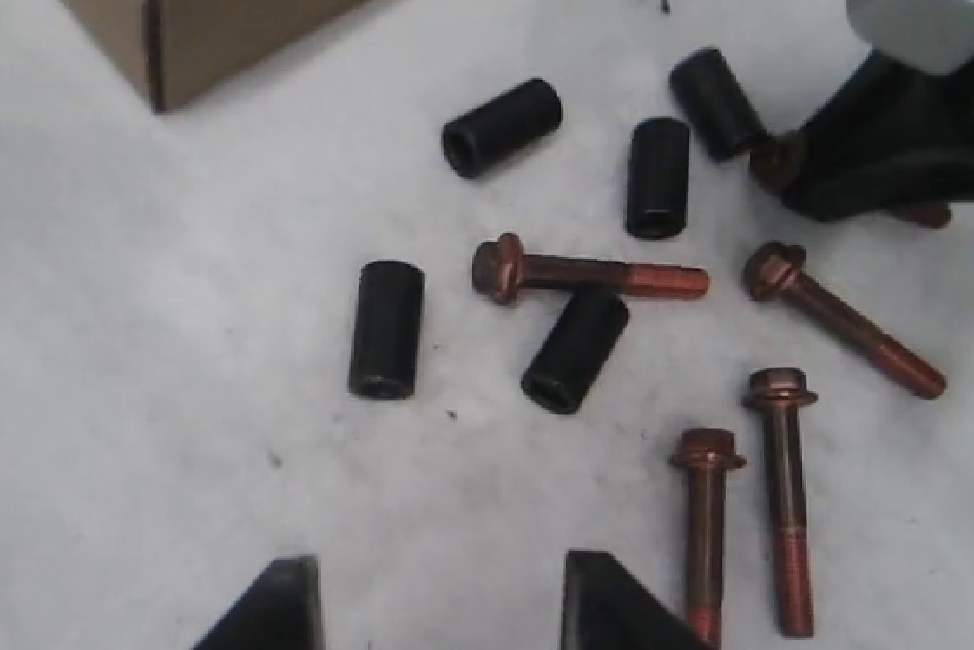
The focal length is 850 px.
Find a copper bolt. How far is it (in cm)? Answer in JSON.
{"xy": [780, 391], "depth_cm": 24.1}
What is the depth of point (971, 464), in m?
0.271
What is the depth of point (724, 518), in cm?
23.4
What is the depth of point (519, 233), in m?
0.253
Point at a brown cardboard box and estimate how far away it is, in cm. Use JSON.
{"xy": [174, 47], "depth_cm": 21.4}
